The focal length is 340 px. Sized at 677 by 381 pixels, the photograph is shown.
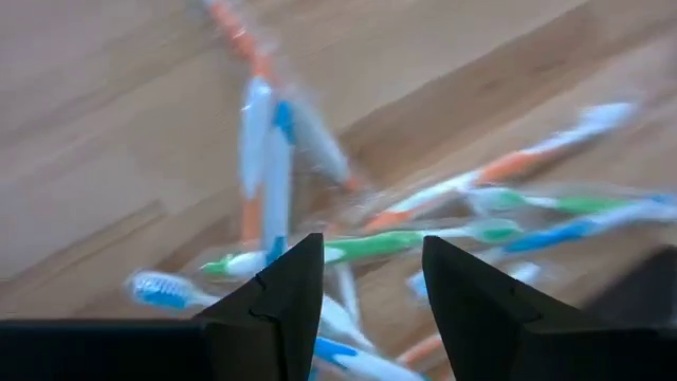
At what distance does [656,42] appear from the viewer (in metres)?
0.22

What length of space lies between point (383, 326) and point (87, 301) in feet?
0.55

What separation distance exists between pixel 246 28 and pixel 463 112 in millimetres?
130

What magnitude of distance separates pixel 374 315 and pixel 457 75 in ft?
0.50

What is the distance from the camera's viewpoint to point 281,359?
6.0cm

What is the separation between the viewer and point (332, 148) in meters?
0.19

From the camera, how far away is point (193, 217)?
184 mm

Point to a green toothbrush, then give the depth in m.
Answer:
(391, 243), 0.199 m

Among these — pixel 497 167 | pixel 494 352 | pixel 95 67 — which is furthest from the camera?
pixel 497 167

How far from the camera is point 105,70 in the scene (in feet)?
0.53

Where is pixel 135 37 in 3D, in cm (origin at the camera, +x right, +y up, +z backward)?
(-9.7, 7.4, -16.1)

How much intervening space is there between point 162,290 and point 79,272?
4.9 centimetres

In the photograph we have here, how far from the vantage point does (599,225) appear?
0.748 feet

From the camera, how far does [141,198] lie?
0.18 meters

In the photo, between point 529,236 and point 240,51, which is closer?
point 240,51

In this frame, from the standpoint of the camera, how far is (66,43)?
0.516 feet

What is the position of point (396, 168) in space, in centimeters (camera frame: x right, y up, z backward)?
(3.3, 1.4, -20.2)
